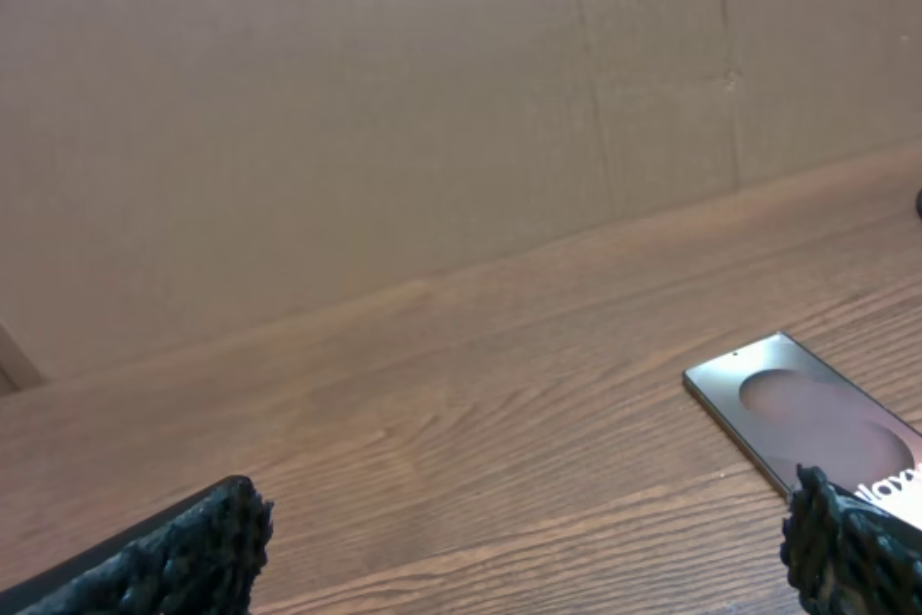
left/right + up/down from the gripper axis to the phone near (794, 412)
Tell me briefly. Move 149 millimetres to the right and 118 millimetres down.
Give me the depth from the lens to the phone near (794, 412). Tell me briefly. From the lens, the phone is about 313 millimetres away.
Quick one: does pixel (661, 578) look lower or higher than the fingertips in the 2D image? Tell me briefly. In the 2D image, pixel (661, 578) appears lower than the fingertips.
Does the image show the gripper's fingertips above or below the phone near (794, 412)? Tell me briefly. The gripper's fingertips appear below the phone near (794, 412) in the image.
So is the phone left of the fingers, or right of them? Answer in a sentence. To center on the phone, the arm must translate right.
